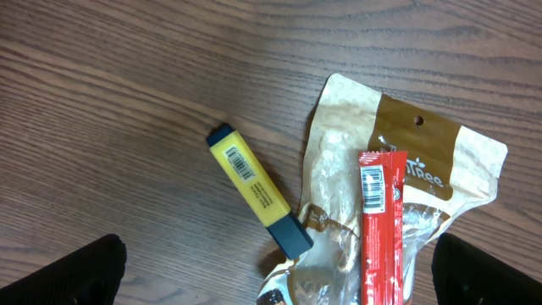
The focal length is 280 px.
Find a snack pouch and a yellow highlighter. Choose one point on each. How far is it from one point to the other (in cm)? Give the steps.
Snack pouch: at (364, 121), depth ≈ 20.3 cm
Yellow highlighter: at (230, 151), depth ≈ 20.4 cm
Gap in the image plane ≈ 10.1 cm
Depth gap = 20.4 - 20.3 = 0.1 cm
Straight-line distance = √(gap in the image plane² + depth gap²) = √(10.1² + 0.1²) = 10.1 cm
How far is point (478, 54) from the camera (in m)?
0.209
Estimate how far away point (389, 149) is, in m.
0.197
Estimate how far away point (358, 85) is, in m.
0.211
